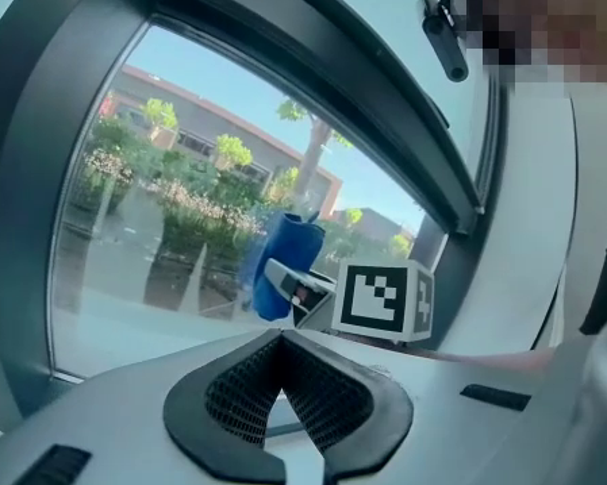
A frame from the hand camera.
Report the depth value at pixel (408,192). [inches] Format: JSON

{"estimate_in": 18.1}

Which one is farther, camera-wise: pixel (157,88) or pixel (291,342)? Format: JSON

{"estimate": "pixel (157,88)"}

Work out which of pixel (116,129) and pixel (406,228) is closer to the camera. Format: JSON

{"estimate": "pixel (116,129)"}

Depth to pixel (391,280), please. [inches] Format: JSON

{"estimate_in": 6.4}

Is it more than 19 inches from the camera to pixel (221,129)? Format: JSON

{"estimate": false}

